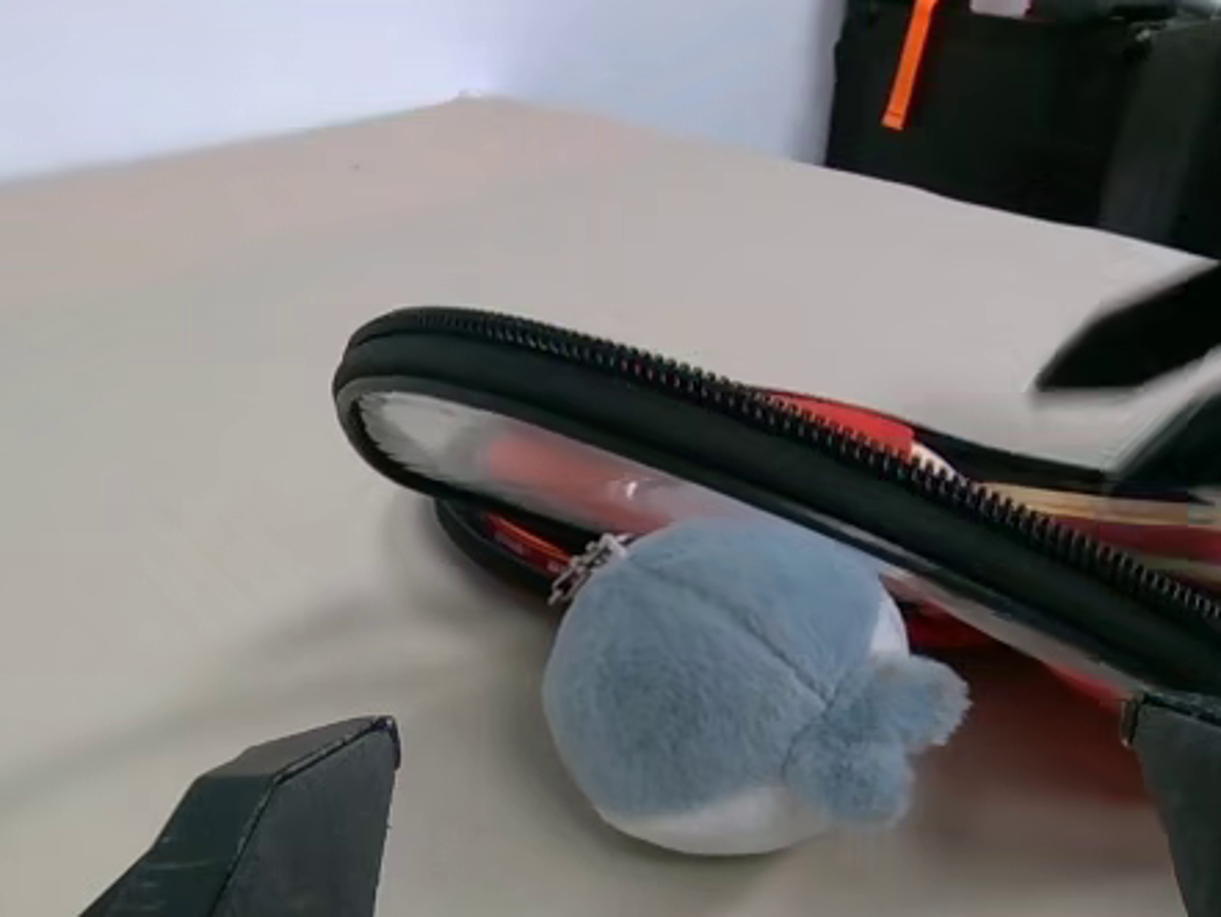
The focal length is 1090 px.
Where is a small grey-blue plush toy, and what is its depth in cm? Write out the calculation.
Pixel: (741, 702)
Opposite edges: (549, 726), (908, 645)
Apparent size = √((908 - 549)² + (726 - 645)²) = 368 px
Actual size ≈ 7.1 cm
Depth = focal length · actual size / apparent size = 1090 · 7.1 / 368 = 21.0 cm
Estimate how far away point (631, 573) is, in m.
0.21
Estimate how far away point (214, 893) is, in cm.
6.7
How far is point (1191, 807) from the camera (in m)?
0.10
